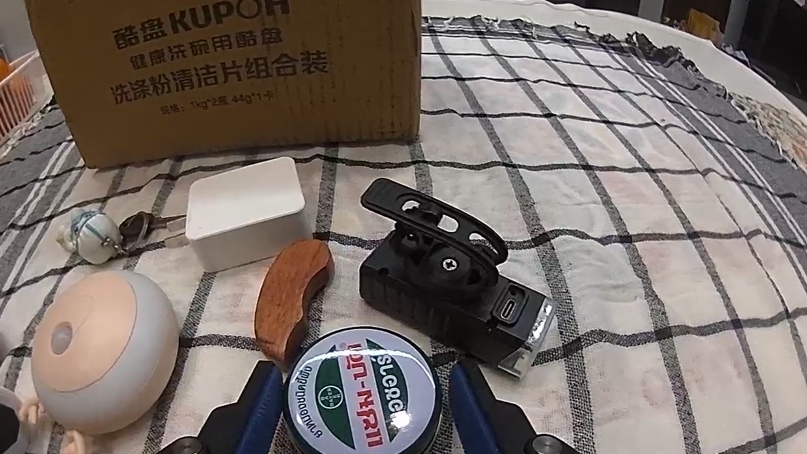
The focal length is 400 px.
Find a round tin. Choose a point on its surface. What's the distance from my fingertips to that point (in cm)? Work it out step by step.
Where the fingertips would meet: at (368, 377), depth ≈ 12.9 cm
Round tin: at (364, 395), depth ≈ 11.4 cm
Ahead = object depth - fingertip depth = 11.4 - 12.9 = -1.5 cm
Right of the fingertips ≈ -0.1 cm
Down from the fingertips ≈ 0.1 cm
Distance = √(ahead² + right² + down²) = √((-1.5)² + (-0.1)² + 0.1²) = 1.5 cm
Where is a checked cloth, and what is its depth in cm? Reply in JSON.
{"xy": [595, 210], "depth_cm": 18.5}
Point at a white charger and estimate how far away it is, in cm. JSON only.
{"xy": [245, 213], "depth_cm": 16.5}
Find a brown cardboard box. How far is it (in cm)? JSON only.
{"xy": [252, 16], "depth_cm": 16.4}
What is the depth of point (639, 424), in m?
0.11
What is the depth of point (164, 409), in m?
0.13
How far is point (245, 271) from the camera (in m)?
0.17
